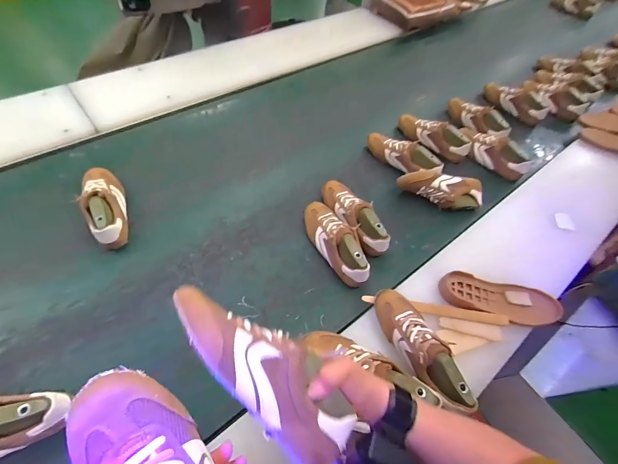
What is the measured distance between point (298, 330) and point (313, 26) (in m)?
1.389

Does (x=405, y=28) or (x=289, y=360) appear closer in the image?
(x=289, y=360)

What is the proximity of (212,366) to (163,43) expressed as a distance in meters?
2.082

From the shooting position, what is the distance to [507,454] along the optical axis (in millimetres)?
370

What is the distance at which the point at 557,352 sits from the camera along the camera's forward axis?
2.487 ft

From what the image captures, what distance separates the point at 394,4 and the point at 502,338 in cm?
154.8

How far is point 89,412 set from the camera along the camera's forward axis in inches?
9.82

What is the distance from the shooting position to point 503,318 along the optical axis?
0.688 m

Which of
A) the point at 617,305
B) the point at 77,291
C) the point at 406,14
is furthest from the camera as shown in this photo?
the point at 406,14

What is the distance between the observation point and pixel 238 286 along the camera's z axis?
737 mm

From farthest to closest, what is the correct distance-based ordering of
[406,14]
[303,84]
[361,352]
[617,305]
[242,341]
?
1. [406,14]
2. [303,84]
3. [617,305]
4. [361,352]
5. [242,341]

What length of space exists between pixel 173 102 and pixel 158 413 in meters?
0.997

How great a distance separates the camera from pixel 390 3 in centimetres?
149.8

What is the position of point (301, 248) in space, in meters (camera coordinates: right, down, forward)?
(-0.020, 0.042, 0.812)

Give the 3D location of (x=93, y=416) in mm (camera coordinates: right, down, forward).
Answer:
(-169, 144, 249)

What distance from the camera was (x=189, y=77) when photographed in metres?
1.126

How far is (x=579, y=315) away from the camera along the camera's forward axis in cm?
84.2

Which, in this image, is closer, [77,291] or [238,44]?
[77,291]

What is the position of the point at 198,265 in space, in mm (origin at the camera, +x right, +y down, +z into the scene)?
(-262, 80, 758)

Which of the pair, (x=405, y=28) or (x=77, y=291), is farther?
(x=405, y=28)

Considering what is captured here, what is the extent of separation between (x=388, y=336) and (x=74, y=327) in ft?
2.056

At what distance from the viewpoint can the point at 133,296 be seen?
675 mm

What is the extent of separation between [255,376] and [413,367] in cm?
38.1
